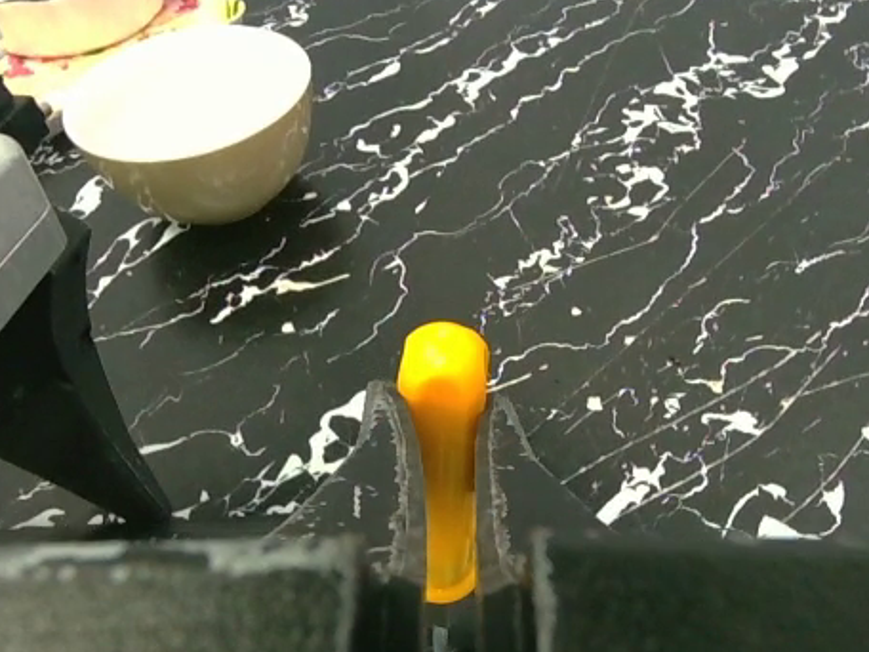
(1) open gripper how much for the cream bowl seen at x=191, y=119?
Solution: 10.8 centimetres
